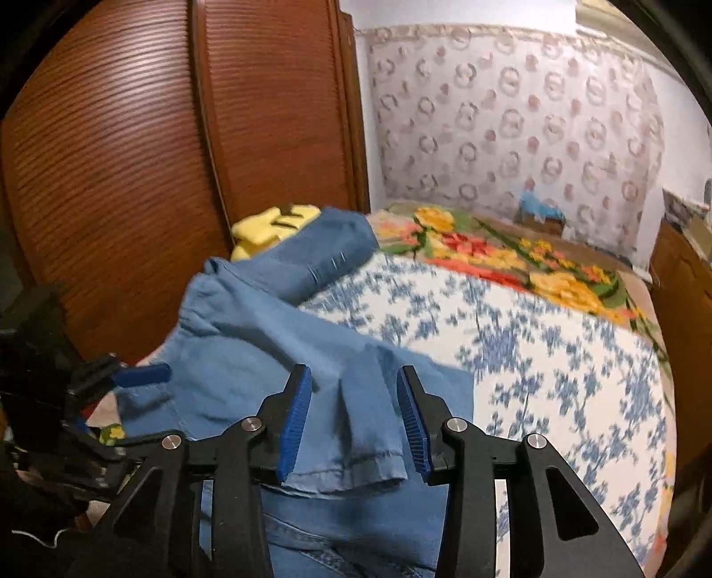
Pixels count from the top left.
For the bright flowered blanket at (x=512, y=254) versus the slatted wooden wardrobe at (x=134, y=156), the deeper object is the bright flowered blanket.
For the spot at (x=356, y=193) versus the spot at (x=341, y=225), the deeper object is the spot at (x=356, y=193).
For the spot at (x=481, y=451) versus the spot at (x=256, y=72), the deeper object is the spot at (x=256, y=72).
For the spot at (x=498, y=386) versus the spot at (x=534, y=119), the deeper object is the spot at (x=534, y=119).
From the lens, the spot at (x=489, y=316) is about 35.6 cm away.
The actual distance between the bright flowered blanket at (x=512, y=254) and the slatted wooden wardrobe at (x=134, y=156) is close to 137.4 cm.
